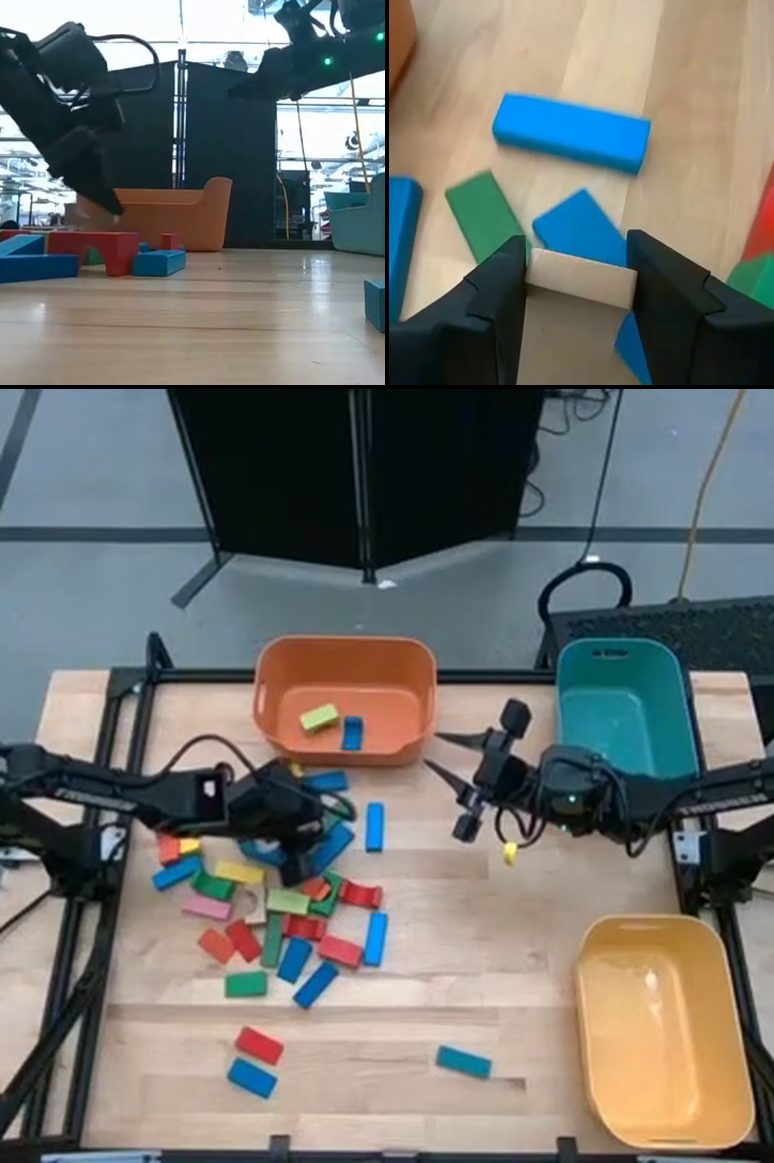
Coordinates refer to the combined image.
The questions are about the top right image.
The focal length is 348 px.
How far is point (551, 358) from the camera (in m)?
0.14
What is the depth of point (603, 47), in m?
0.20
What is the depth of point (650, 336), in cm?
8.0
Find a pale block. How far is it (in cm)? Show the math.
Position in the image: (580, 280)
Edges: (529, 266), (634, 290)
Apparent span = √((634 - 529)² + (290 - 266)²) = 108 px
Actual span ≈ 2.8 cm
Depth = focal length · actual span / apparent span = 348 · 2.8 / 108 = 9.0 cm
